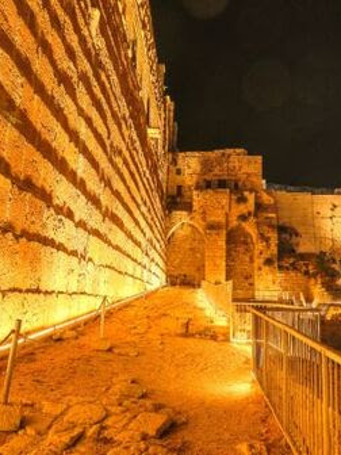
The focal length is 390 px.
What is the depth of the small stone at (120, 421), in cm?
321.4
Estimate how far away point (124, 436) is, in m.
2.957
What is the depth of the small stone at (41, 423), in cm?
299.8
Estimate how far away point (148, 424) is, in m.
3.162
